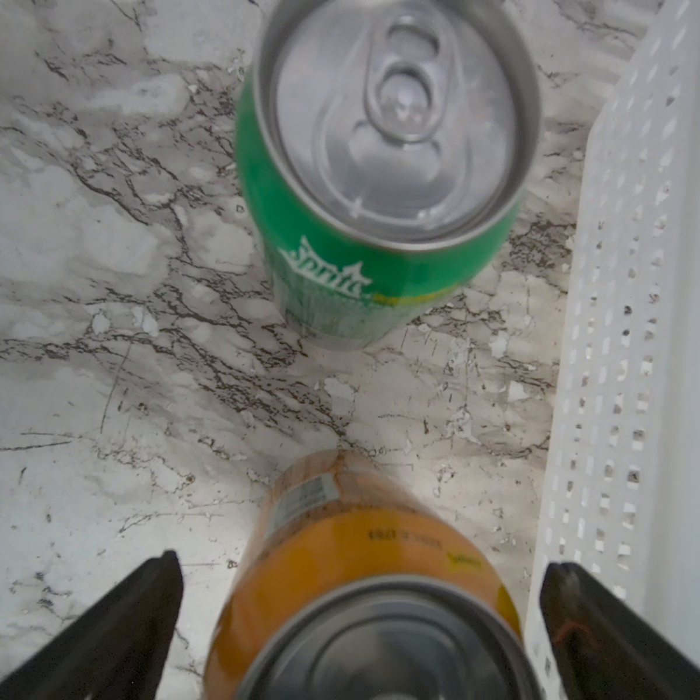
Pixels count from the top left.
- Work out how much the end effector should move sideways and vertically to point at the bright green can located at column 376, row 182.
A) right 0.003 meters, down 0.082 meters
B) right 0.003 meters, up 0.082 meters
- B)
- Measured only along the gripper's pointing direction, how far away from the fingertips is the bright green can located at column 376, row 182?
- 0.013 meters
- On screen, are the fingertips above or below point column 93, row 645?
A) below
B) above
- B)
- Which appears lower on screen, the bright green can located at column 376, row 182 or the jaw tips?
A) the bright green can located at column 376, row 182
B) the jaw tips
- B)
